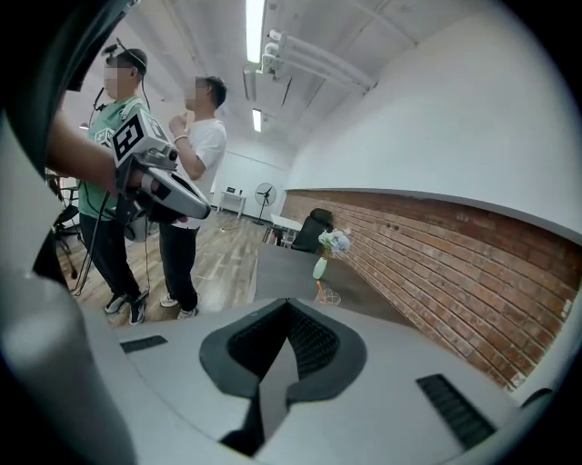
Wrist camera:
The distance between the lens and the spot at x=252, y=228 is 13 feet.
Measured point to point, the spot at x=323, y=202 and the cup at x=326, y=295 are 6 feet apart.
The spot at x=240, y=240 has a depth from the camera of 9 feet.
In this image, the depth of the spot at x=323, y=202 is roughly 7 feet.
